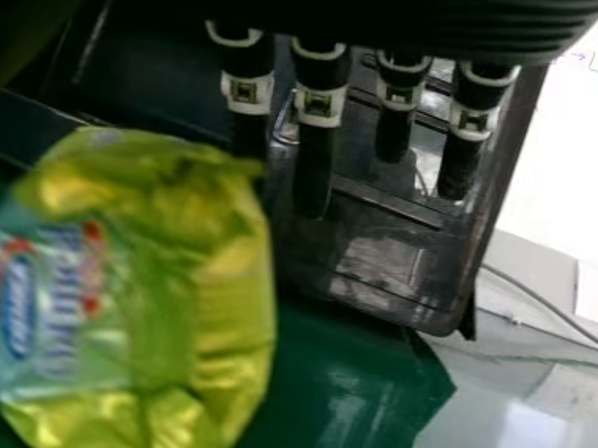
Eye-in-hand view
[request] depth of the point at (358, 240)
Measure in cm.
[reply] 26.5 cm
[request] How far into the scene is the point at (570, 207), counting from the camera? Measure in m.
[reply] 0.698 m
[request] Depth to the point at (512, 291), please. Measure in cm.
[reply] 66.7 cm
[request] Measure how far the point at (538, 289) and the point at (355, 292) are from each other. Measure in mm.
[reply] 479 mm
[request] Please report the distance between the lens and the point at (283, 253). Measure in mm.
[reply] 267 mm
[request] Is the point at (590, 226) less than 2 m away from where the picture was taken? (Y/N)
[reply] Y
